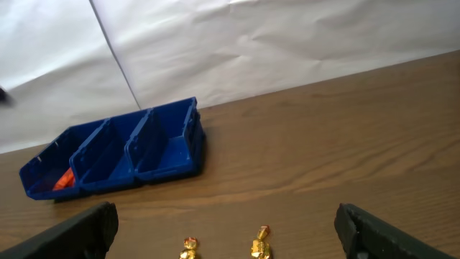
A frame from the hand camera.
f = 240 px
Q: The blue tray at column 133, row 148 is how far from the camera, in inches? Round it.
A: Roughly 15 in.
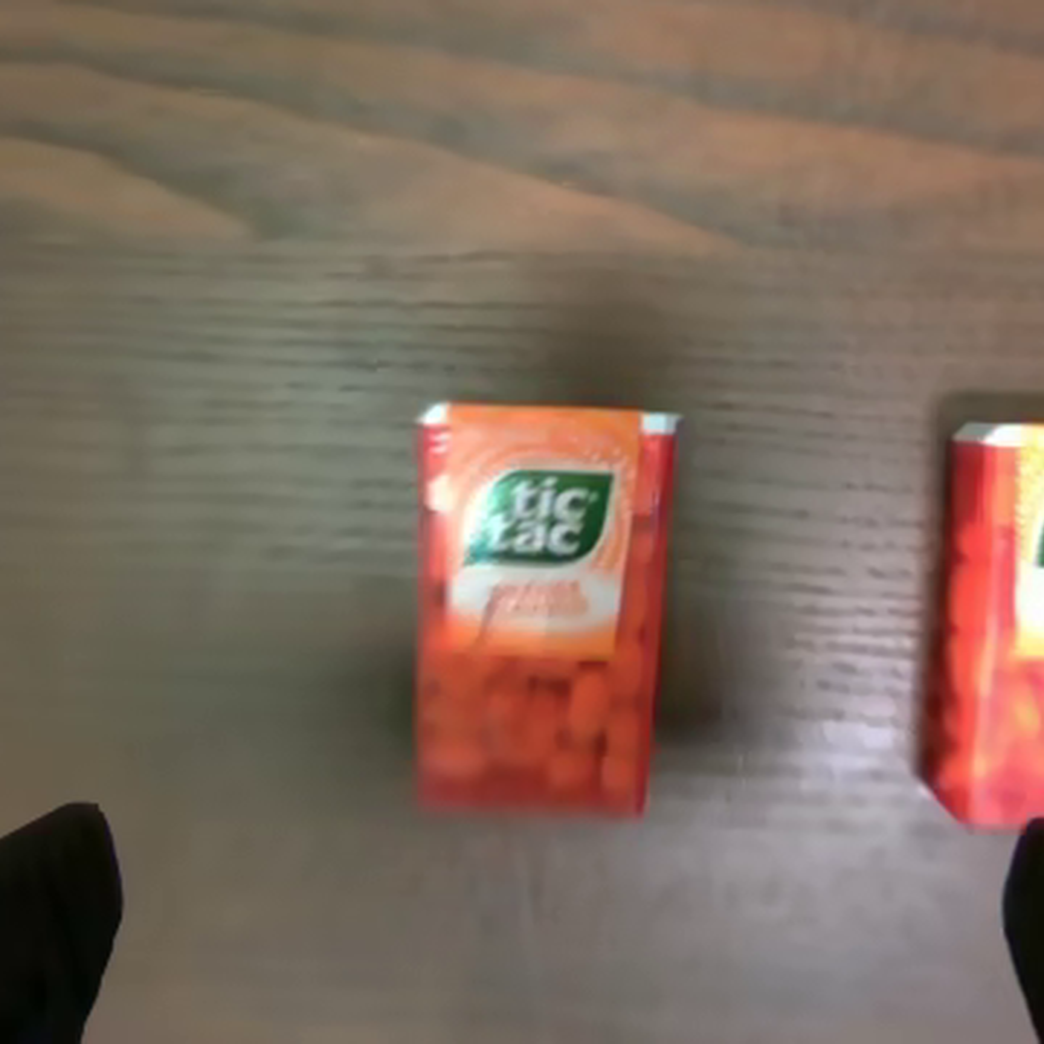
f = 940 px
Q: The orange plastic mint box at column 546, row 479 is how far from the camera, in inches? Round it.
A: Roughly 5 in.
